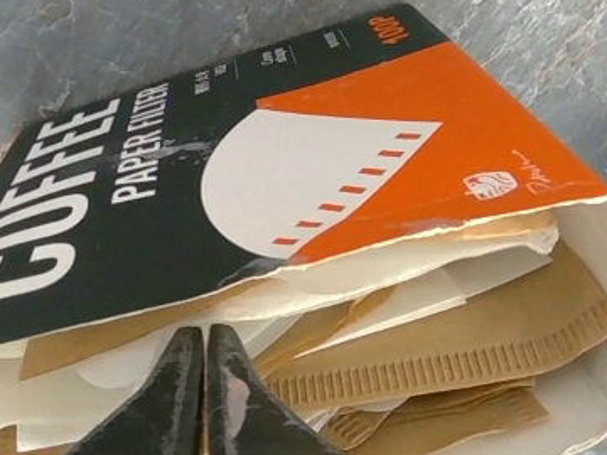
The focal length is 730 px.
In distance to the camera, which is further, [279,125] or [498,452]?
[279,125]

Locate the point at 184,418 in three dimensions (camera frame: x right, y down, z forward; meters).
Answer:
(-0.016, 0.025, 0.094)

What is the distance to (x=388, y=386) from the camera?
0.15 meters

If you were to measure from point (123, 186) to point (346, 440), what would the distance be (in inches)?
2.89

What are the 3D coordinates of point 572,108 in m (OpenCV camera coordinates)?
(0.088, -0.039, 0.255)

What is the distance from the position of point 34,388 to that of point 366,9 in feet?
0.51

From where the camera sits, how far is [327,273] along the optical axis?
13.3cm

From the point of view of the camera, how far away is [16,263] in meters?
0.14

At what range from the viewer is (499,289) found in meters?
0.15

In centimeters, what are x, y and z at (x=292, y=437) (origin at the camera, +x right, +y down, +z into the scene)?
(-0.2, 2.6, 8.8)

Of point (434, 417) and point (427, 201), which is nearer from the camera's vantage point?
point (427, 201)

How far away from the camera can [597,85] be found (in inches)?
9.93

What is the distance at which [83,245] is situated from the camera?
0.14 metres

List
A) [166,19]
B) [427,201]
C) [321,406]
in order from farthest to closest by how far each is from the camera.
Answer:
[166,19], [321,406], [427,201]

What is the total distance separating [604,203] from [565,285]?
31 mm

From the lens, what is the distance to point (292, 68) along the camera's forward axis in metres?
0.21

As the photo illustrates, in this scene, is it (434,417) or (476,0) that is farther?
(476,0)

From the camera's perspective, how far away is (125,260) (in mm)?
131

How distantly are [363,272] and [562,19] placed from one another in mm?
147

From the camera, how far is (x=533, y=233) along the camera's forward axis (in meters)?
0.14

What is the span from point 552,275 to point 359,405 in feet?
0.15

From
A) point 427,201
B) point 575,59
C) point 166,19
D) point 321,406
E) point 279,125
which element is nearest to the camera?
point 427,201
